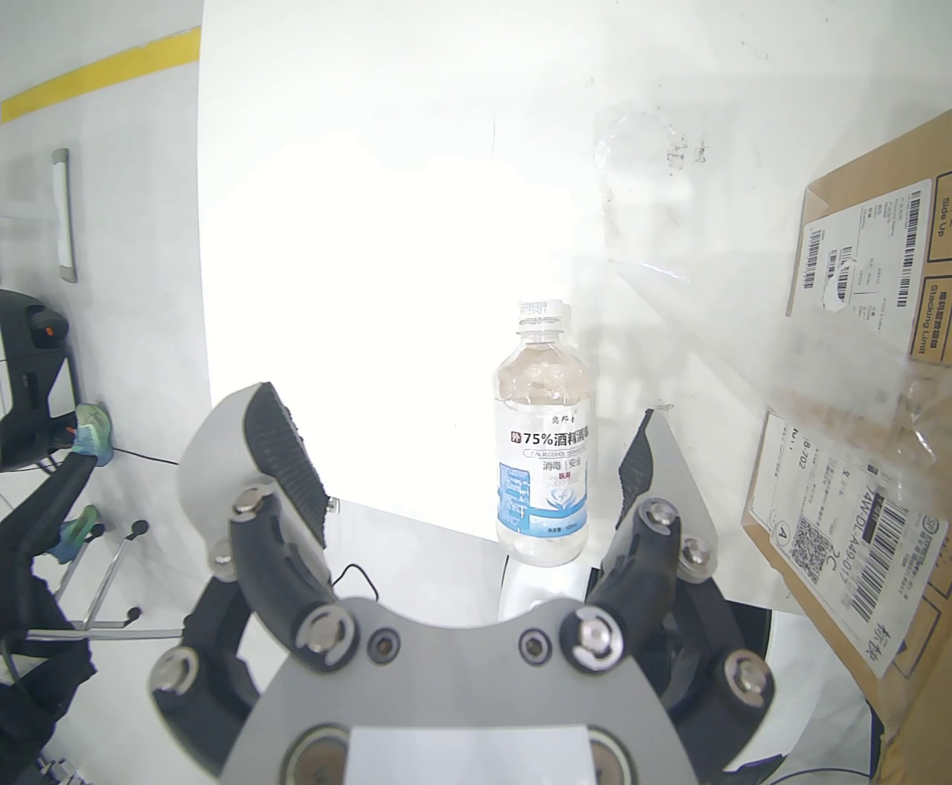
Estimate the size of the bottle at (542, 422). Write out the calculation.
True size ≈ 17.5 cm
Opposite edges: (542, 300), (542, 566)
Size in pixels = 566 - 300 = 266 px
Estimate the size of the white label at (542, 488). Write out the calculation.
True size ≈ 8.8 cm
Opposite edges: (542, 405), (542, 537)
Size in pixels = 537 - 405 = 132 px
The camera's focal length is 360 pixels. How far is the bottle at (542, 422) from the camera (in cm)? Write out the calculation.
Distance from the camera = focal length × true size / size in pixels = 360 × 17.5 / 266 = 23.7 cm
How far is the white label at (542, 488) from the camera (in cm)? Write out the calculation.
Distance from the camera = focal length × true size / size in pixels = 360 × 8.8 / 132 = 24.0 cm
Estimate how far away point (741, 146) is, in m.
0.21
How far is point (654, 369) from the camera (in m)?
0.25
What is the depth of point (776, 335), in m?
0.22
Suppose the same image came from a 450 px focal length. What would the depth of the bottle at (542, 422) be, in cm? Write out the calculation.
Distance from the camera = focal length × true size / size in pixels = 450 × 17.5 / 266 = 29.6 cm
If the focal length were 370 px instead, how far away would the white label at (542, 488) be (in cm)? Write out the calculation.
Distance from the camera = focal length × true size / size in pixels = 370 × 8.8 / 132 = 24.7 cm
